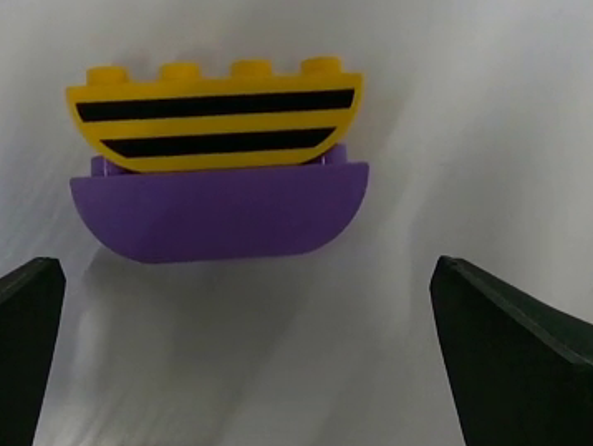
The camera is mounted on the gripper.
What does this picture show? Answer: A yellow toy brick with black stripes sits on top of a purple toy brick with curved ends, on a pale surface.
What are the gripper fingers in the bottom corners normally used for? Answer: They are used for grasping and holding objects.
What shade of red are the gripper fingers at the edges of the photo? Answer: They're black, not red.
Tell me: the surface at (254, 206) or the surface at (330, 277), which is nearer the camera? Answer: The nearer one is the surface at (254, 206).
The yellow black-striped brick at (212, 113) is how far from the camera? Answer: It's roughly 5.4in from the lens.
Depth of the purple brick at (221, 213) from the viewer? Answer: 5.4in from the camera.
